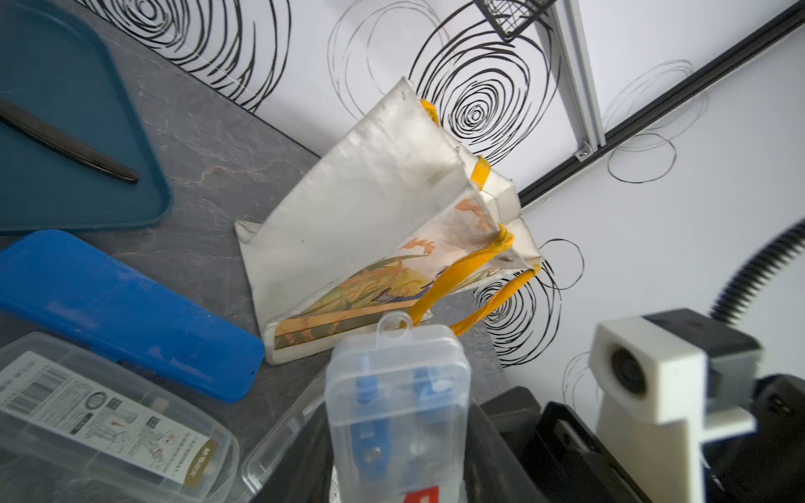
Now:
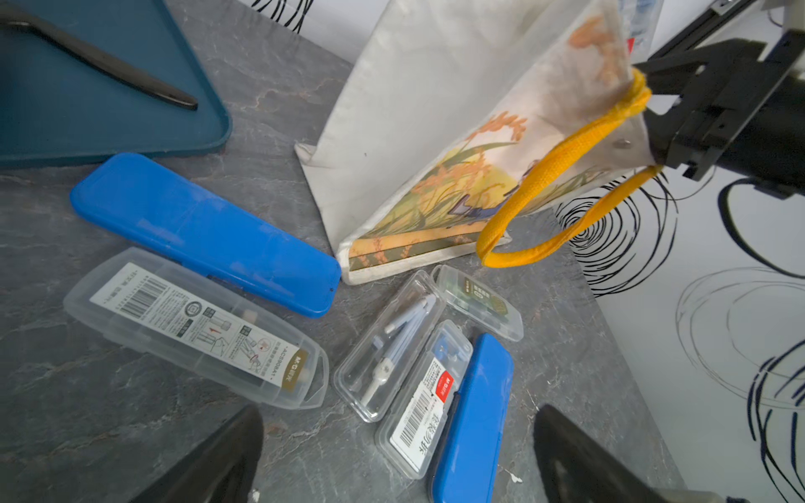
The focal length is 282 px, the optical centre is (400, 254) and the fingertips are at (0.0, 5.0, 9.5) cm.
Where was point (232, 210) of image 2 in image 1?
[157, 290]
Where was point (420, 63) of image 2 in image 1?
[355, 188]
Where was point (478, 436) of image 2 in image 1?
out of view
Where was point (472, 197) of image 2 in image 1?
[394, 289]
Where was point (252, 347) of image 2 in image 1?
[157, 440]
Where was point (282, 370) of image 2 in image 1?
[187, 464]
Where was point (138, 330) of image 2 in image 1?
[23, 429]
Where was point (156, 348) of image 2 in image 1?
[40, 449]
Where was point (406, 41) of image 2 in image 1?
[344, 173]
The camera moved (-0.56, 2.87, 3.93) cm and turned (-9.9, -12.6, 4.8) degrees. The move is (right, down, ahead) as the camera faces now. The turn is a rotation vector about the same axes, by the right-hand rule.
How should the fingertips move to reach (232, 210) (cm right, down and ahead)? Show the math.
Same point in image 1: (157, 290)
Lens distortion: small, but non-square pixels can throw off triangulation
Estimated depth ≈ 20.2 cm
Right of the camera ≈ -12.0 cm
Down from the camera ≈ -2.9 cm
Offset = (right, down, depth) - fingertips = (-12.0, -2.9, 20.2) - (0.0, 5.0, 9.5) = (-12.0, -7.9, 10.7) cm
If I closed now, would that point be between the fingertips? no
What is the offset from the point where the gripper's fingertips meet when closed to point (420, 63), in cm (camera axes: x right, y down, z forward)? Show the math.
Same point in image 1: (355, 188)
Lens distortion: small, but non-square pixels can throw off triangulation
Estimated depth ≈ 18.3 cm
Right of the camera ≈ 1.3 cm
Down from the camera ≈ -11.7 cm
Offset = (right, down, depth) - fingertips = (1.3, -11.7, 18.3) - (0.0, 5.0, 9.5) = (1.3, -16.7, 8.8) cm
If I closed now, would that point be between the fingertips? no
